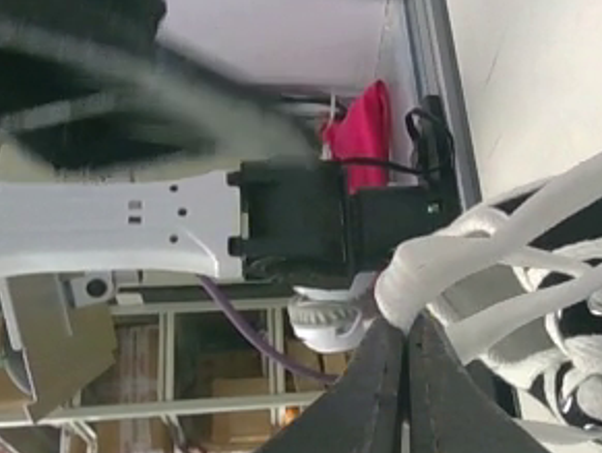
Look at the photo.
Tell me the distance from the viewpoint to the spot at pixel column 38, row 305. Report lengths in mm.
853
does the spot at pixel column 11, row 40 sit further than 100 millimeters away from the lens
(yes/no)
Yes
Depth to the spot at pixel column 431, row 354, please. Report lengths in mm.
116
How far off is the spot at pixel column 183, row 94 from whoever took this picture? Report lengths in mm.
176
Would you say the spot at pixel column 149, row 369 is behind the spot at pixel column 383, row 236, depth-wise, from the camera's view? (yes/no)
Yes
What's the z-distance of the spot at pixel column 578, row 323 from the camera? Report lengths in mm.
165
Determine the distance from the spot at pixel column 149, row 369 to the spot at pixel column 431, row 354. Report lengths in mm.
3154
